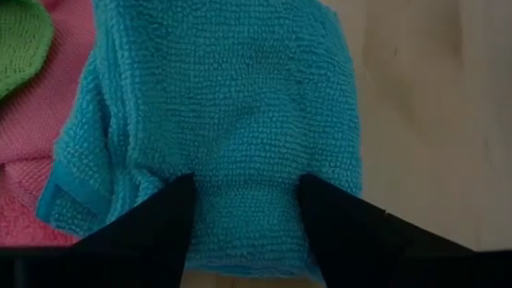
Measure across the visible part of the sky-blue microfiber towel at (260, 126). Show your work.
Real size ≈ 10.6 cm
Edge pixels: (81, 84), (358, 150)
Size in the image = √((358 - 81)² + (150 - 84)²) = 285 px
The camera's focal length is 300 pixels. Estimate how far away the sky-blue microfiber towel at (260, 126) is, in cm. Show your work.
Distance from the camera = focal length × real size / size in the image = 300 × 10.6 / 285 = 11.2 cm
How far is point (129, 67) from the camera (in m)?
0.104
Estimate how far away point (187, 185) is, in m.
0.094
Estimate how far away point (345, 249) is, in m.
0.075
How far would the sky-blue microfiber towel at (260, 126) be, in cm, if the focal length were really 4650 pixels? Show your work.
Distance from the camera = focal length × real size / size in the image = 4650 × 10.6 / 285 = 172.9 cm
